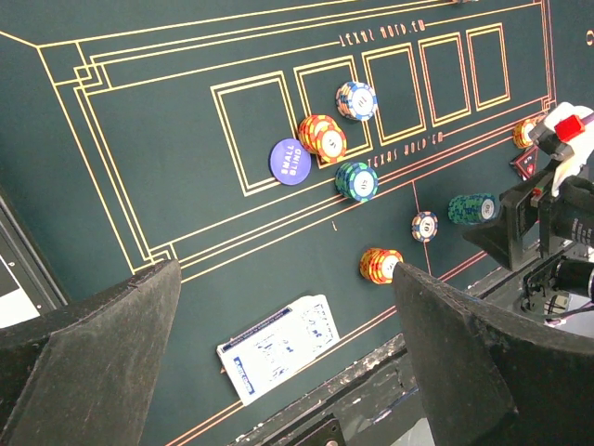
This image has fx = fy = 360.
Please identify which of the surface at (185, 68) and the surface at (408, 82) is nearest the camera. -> surface at (185, 68)
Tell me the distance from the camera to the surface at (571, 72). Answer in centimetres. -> 60.9
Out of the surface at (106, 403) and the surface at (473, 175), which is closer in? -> surface at (106, 403)
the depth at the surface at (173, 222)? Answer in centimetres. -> 33.5
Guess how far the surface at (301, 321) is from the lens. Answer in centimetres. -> 39.2
